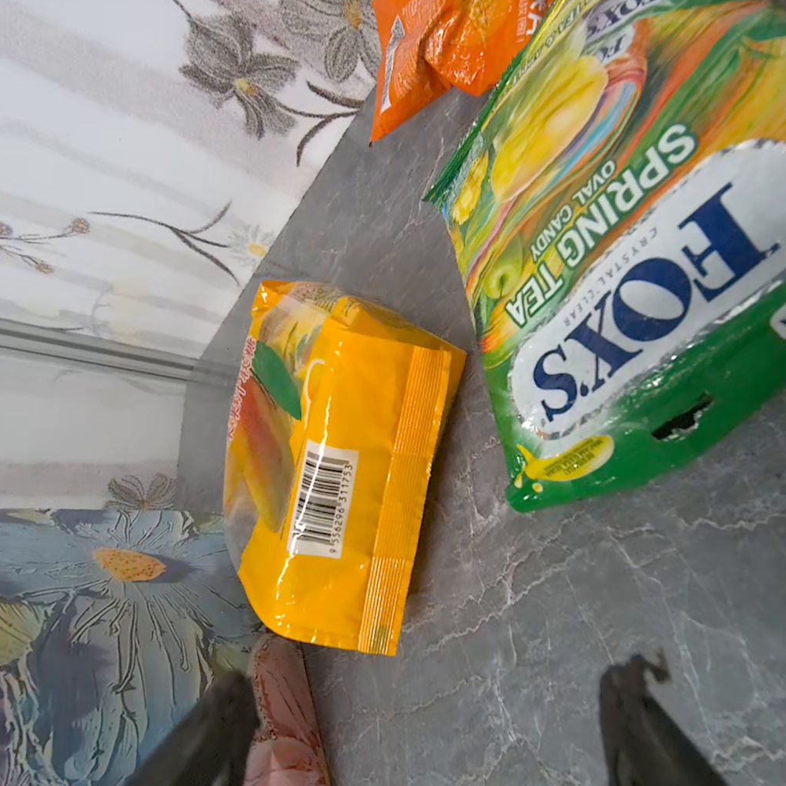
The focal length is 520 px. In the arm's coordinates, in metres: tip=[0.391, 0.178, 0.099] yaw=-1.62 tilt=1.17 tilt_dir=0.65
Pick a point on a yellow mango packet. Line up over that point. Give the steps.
Yellow mango packet: at (347, 385)
Spot straight below the gripper: (694, 670)
Gap right in the image ≈ -0.091 m
Gap up in the image ≈ 0.091 m
Image right, in the arm's axes = (cos(yaw), sin(yaw)) = (cos(-1.62), sin(-1.62)) = (-0.049, -0.999)
Image up, in the arm's axes = (-sin(yaw), cos(yaw)) = (0.999, -0.049)
Move = gap right · image right + gap up · image up = -0.091 · (-0.049, -0.999) + 0.091 · (0.999, -0.049) = (0.095, 0.086) m
Target = tip + move = (0.391, 0.178) + (0.095, 0.086) = (0.486, 0.264) m
Distance to move = √(0.095² + 0.086²) = 0.128 m
Lined up before moving (within 0.02 m)? 0.128 ≥ 0.02, so no
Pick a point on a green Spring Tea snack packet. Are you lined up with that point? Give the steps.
Green Spring Tea snack packet: at (688, 194)
Spot straight below the gripper: (694, 670)
Gap right in the image ≈ 0.035 m
Gap up in the image ≈ 0.106 m
Image right, in the arm's axes = (cos(yaw), sin(yaw)) = (cos(-1.62), sin(-1.62)) = (-0.049, -0.999)
Image up, in the arm's axes = (-sin(yaw), cos(yaw)) = (0.999, -0.049)
Move = gap right · image right + gap up · image up = 0.035 · (-0.049, -0.999) + 0.106 · (0.999, -0.049) = (0.104, -0.040) m
Target = tip + move = (0.391, 0.178) + (0.104, -0.040) = (0.495, 0.138) m
Distance to move = √(0.104² + (-0.040)²) = 0.111 m
Lined up (within 0.02 m)? 0.111 ≥ 0.02, so no
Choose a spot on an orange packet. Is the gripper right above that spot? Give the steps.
Orange packet: at (460, 6)
Spot straight below the gripper: (694, 670)
Gap right in the image ≈ -0.047 m
Gap up in the image ≈ 0.254 m
Image right, in the arm's axes = (cos(yaw), sin(yaw)) = (cos(-1.62), sin(-1.62)) = (-0.049, -0.999)
Image up, in the arm's axes = (-sin(yaw), cos(yaw)) = (0.999, -0.049)
Move = gap right · image right + gap up · image up = -0.047 · (-0.049, -0.999) + 0.254 · (0.999, -0.049) = (0.256, 0.035) m
Target = tip + move = (0.391, 0.178) + (0.256, 0.035) = (0.647, 0.213) m
Distance to move = √(0.256² + 0.035²) = 0.258 m
Lined up (within 0.02 m)? 0.258 ≥ 0.02, so no
